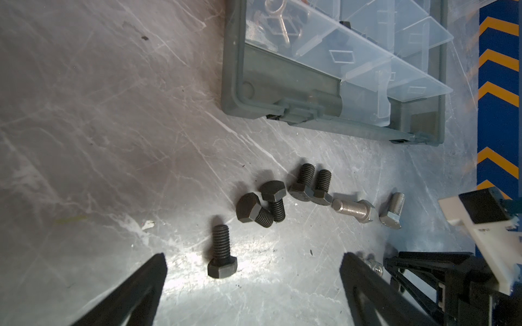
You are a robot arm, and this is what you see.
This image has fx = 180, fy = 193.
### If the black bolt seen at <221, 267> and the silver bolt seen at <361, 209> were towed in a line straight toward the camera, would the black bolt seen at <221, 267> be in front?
Yes

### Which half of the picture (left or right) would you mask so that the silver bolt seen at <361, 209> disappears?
Right

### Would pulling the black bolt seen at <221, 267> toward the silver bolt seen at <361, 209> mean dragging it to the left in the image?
No

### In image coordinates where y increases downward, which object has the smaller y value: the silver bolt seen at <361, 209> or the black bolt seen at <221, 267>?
The silver bolt

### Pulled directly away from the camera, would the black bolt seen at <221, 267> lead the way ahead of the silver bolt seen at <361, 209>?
No

